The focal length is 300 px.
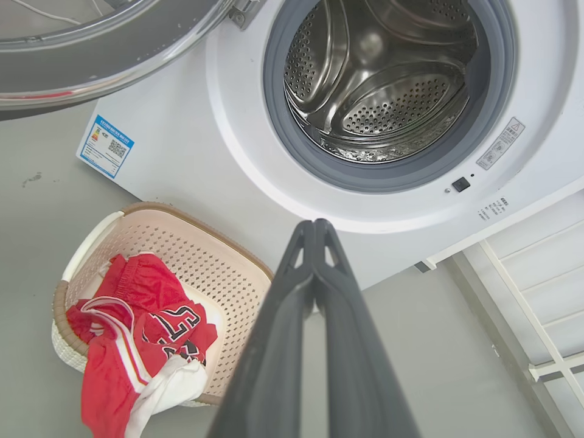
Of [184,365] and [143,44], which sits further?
[184,365]

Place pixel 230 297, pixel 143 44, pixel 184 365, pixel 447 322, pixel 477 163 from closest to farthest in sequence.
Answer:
pixel 143 44 → pixel 184 365 → pixel 477 163 → pixel 230 297 → pixel 447 322

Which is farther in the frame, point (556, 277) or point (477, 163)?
point (556, 277)

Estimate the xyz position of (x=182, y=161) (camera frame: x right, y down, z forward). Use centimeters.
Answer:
(-18.8, -10.0, 52.8)

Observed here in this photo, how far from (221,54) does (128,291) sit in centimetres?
39.0

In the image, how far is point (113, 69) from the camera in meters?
0.268

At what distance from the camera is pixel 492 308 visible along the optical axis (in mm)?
1612

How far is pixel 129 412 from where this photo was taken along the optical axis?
12.09 inches

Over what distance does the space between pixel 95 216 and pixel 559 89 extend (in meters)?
0.761

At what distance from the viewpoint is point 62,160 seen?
588 mm

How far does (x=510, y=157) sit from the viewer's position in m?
0.425

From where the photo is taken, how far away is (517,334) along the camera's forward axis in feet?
5.084

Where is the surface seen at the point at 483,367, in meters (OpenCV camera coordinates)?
(0.847, 0.665, 1.248)

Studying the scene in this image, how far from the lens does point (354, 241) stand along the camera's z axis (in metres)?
0.572

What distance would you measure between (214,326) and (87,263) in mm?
241

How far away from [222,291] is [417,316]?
0.839 metres

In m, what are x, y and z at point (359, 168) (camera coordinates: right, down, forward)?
(0.118, -0.089, 0.517)

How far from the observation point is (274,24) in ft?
1.261

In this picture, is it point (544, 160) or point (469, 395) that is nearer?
point (544, 160)

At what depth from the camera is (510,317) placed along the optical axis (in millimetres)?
1585

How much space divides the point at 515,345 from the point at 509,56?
175.0cm

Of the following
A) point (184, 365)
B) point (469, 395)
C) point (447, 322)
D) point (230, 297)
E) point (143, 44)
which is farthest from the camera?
point (447, 322)

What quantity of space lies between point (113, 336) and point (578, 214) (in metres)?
1.926
